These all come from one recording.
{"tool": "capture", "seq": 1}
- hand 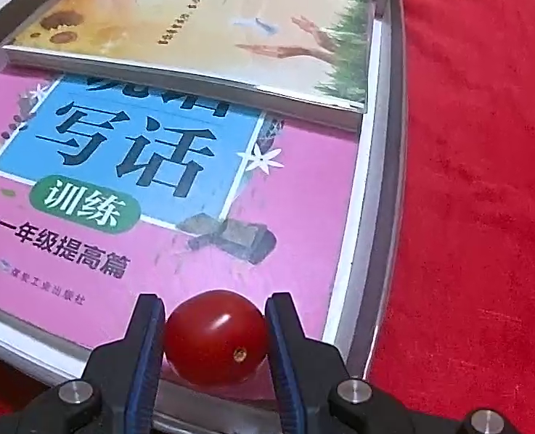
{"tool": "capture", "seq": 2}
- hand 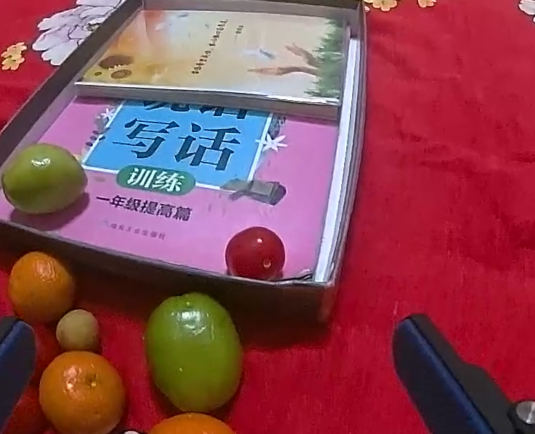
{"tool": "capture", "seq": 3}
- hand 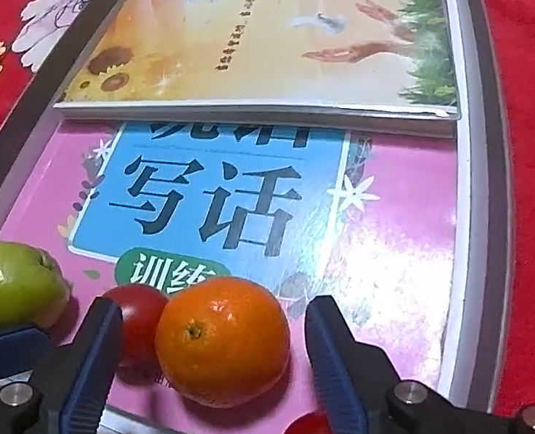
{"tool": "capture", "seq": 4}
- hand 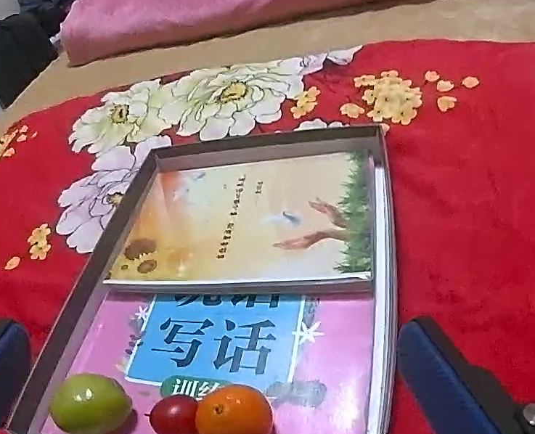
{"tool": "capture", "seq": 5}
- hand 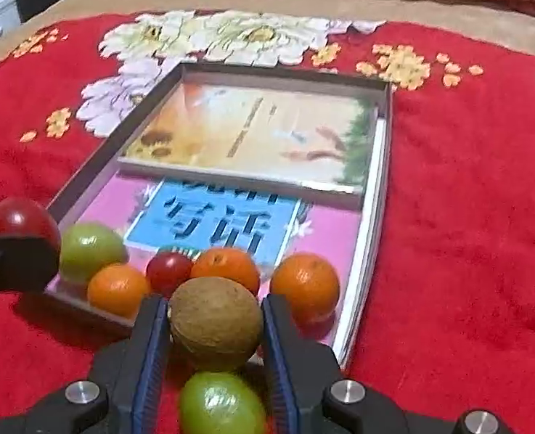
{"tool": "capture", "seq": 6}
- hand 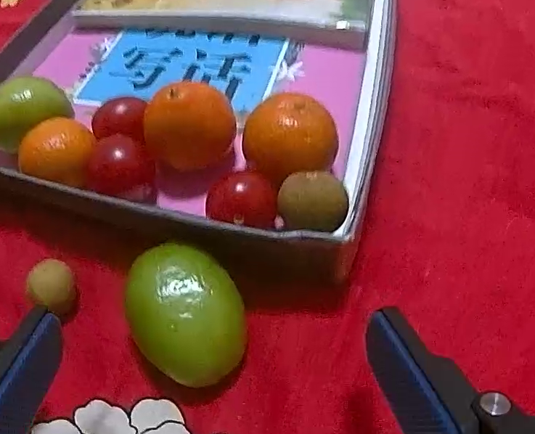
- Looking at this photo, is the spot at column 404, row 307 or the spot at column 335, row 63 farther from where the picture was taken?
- The spot at column 335, row 63 is deeper.
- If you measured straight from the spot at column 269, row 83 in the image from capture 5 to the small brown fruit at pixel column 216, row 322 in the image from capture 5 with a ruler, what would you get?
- That's roughly 37.9 cm.
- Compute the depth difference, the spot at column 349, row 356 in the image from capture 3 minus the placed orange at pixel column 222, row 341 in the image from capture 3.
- Approximately -2.3 cm.
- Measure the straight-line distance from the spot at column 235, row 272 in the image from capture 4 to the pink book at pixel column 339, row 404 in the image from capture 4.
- They're about 12.1 cm apart.
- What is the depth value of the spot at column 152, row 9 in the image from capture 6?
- Roughly 26.7 cm.
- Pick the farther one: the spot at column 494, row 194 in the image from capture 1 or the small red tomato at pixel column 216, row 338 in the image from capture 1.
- My answer is the spot at column 494, row 194 in the image from capture 1.
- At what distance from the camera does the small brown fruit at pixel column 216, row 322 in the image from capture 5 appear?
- Looks like 10.6 cm.
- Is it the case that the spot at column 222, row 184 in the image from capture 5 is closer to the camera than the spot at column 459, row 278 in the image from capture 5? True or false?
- false
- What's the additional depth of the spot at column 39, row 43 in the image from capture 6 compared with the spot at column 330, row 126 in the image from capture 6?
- Around 8.3 cm deeper.
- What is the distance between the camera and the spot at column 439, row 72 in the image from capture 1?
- Maybe 24.2 cm.
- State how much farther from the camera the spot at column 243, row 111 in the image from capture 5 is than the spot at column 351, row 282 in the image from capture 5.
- Just about 13.5 cm.
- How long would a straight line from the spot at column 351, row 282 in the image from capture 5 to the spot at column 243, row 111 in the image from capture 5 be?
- My estimate is 21.1 cm.
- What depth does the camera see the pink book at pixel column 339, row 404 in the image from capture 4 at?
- 24.1 cm, roughly.
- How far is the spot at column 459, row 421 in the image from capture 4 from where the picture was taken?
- Roughly 8.1 cm from the viewpoint.
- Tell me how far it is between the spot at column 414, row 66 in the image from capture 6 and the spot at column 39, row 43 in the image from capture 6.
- They're about 24.4 cm apart.
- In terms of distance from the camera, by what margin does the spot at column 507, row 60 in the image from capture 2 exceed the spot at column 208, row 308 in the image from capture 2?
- About 14.2 cm further away.
